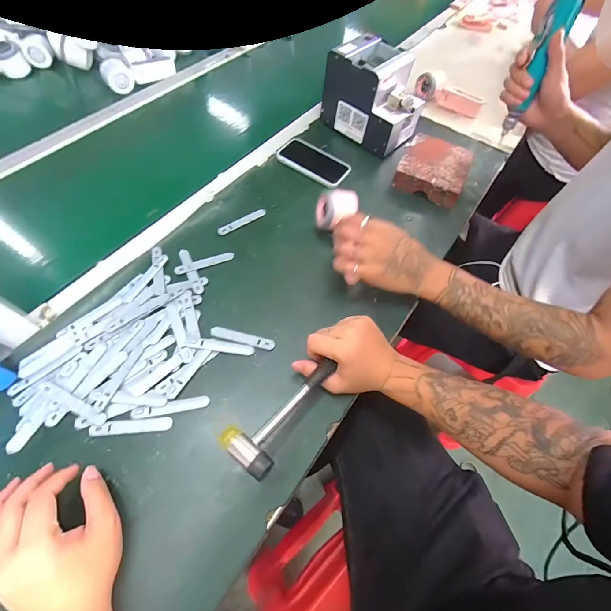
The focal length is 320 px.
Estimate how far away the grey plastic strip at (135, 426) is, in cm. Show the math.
Opposite edges: (88, 430), (173, 423)
Actual span parallel to the image plane ≈ 10.5 cm
Span in pixels = √((173 − 88)² + (430 − 423)²) = 85 px
Depth = focal length × actual span / span in pixels = 320 × 10.5 / 85 = 39.5 cm
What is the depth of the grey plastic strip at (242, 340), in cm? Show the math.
Opposite edges: (210, 330), (274, 346)
Actual span parallel to the image plane ≈ 9.6 cm
Span in pixels = √((274 − 210)² + (346 − 330)²) = 66 px
Depth = focal length × actual span / span in pixels = 320 × 9.6 / 66 = 46.5 cm
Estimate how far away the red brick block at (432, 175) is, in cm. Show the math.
Opposite edges: (401, 158), (465, 183)
Actual span parallel to the image plane ≈ 14.0 cm
Span in pixels = √((465 − 401)² + (183 − 158)²) = 69 px
Depth = focal length × actual span / span in pixels = 320 × 14.0 / 69 = 64.9 cm
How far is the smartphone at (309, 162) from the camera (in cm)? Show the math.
Opposite edges: (282, 146), (344, 179)
Actual span parallel to the image plane ≈ 14.4 cm
Span in pixels = √((344 − 282)² + (179 − 146)²) = 70 px
Depth = focal length × actual span / span in pixels = 320 × 14.4 / 70 = 65.8 cm
